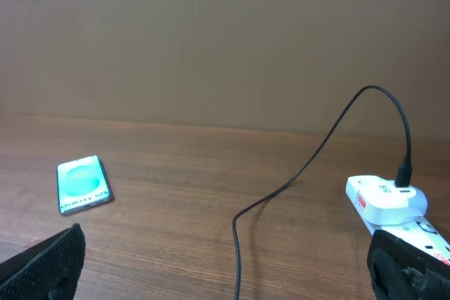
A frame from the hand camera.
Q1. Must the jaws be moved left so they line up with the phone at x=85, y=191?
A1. yes

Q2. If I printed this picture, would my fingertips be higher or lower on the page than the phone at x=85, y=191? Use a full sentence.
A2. In the picture, the fingertips appear lower than the phone at x=85, y=191.

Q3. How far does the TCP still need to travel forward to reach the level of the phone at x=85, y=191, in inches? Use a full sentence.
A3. Only counting the approach direction, the phone at x=85, y=191 is forward of the fingertip plane by 11.1 in.

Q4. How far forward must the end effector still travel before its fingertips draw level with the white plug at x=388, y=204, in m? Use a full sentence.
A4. Along the gripper's pointing direction, the white plug at x=388, y=204 lies ahead of the fingertips by 0.186 m.

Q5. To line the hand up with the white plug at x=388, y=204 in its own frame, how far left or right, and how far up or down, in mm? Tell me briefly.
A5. It's 173 mm right and 128 mm down.

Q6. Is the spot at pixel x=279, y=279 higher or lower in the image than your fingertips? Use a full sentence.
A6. The spot at pixel x=279, y=279 is lower in the image.

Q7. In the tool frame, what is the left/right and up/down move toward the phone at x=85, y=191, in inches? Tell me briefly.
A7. Go 8.2 in left and 7.2 in down.

